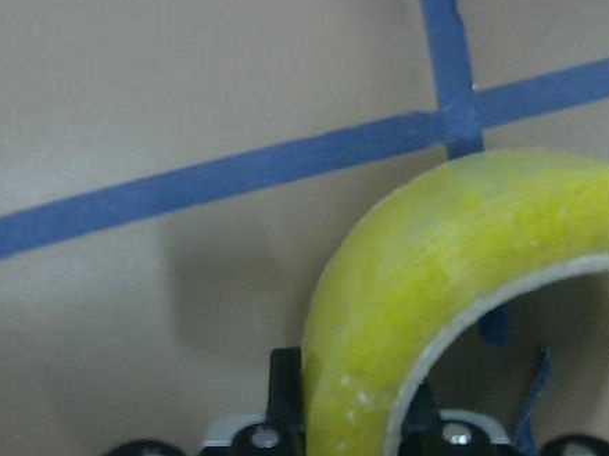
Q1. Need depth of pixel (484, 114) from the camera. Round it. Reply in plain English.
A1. Pixel (484, 114) appears at a camera distance of 0.17 m.

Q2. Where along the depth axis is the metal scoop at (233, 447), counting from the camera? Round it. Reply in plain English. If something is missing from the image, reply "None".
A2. None

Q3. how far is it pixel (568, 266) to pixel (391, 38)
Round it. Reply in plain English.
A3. Going straight from pixel (568, 266) to pixel (391, 38) covers 0.08 m.

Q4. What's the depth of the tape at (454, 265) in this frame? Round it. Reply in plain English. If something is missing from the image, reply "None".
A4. The distance from the camera to the tape at (454, 265) is 0.11 m.

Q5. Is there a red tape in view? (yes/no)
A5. no

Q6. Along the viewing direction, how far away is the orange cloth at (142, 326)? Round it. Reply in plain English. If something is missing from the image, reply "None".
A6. None

